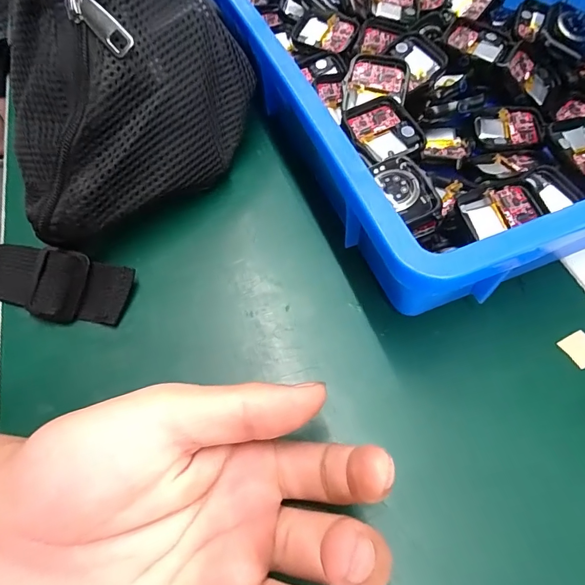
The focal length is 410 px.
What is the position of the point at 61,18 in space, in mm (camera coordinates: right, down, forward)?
(-115, -137, 204)

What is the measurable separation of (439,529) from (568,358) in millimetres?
102

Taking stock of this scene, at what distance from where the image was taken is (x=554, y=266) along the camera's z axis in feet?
0.718

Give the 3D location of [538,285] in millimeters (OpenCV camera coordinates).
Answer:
(129, -4, 214)

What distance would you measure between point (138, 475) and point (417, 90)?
10.31 inches

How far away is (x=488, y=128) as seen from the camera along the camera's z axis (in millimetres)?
263

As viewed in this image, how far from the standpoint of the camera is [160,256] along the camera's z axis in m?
0.244

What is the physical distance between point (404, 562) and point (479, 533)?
32 millimetres

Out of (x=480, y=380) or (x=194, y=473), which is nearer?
(x=194, y=473)

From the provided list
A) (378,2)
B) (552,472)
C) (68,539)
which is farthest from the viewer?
(378,2)

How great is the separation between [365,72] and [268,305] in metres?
0.158

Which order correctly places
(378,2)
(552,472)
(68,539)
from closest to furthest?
(68,539) → (552,472) → (378,2)

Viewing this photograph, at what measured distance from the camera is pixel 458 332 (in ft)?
0.668

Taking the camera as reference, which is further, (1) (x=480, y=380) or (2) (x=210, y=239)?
(2) (x=210, y=239)

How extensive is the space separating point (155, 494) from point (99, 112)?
18.2cm

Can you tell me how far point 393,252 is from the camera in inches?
6.14

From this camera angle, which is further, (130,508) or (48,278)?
(48,278)

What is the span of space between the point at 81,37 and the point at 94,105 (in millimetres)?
34

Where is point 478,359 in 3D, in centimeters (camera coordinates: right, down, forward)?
(9.0, 3.2, 19.7)

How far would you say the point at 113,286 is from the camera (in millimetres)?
224

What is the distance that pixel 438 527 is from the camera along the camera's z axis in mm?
164

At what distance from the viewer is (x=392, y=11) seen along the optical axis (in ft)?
0.987

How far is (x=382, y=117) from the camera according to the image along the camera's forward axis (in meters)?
0.239
